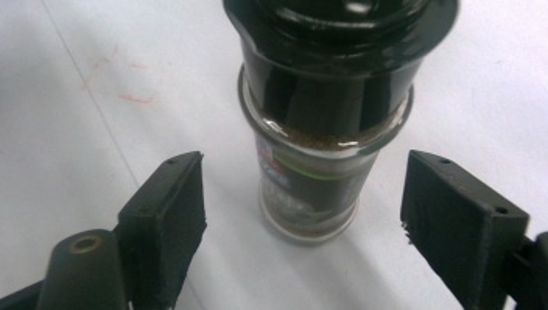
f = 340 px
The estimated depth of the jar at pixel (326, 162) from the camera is 3.1in.
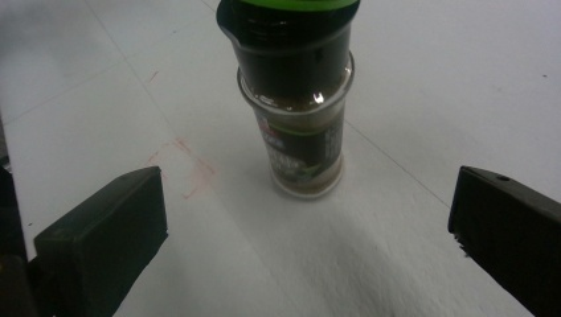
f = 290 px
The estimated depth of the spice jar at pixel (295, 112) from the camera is 3.7in.
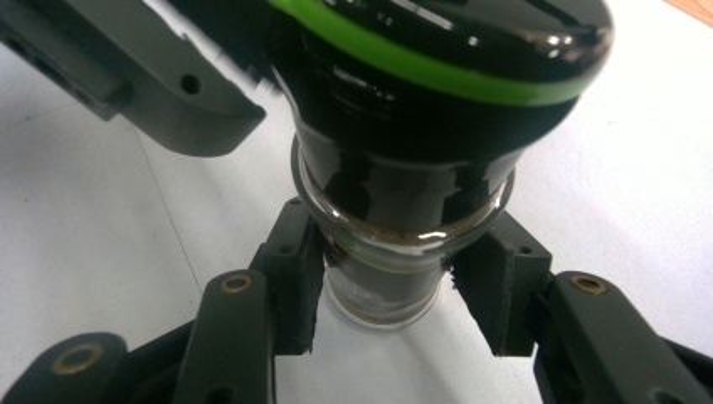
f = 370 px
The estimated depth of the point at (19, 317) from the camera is 5.1in.
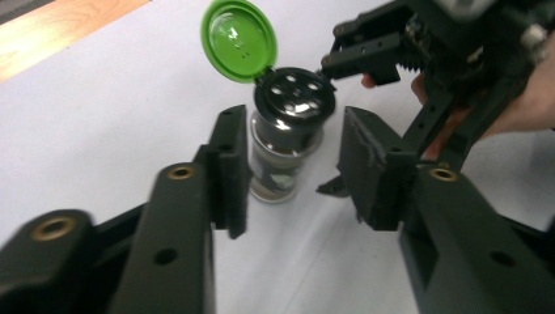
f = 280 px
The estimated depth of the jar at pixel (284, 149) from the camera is 6.0in.
